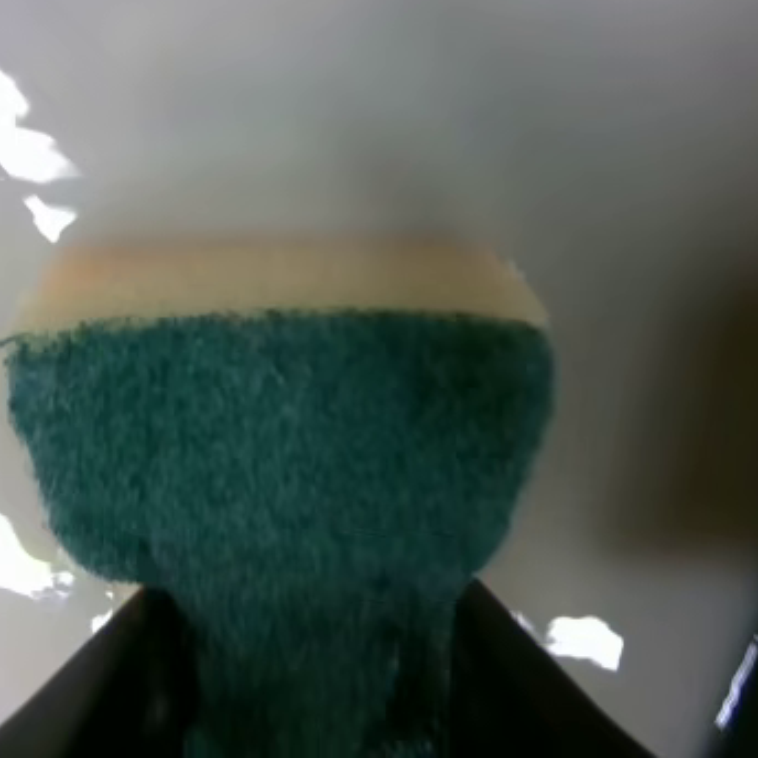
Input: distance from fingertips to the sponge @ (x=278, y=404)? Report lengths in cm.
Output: around 3.8 cm
